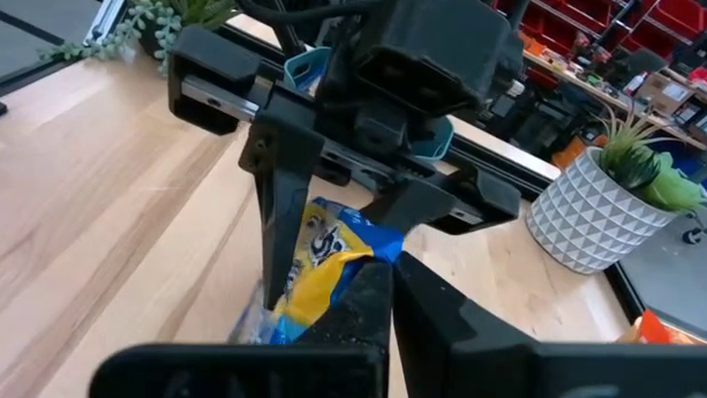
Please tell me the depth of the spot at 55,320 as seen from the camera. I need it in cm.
About 21.8 cm
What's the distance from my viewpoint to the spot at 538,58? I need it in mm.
About 2543 mm
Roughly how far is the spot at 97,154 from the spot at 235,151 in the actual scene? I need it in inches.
About 4.8 in
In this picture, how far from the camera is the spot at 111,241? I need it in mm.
About 266 mm
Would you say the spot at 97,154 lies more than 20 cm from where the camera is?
Yep
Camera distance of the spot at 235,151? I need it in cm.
About 39.2 cm
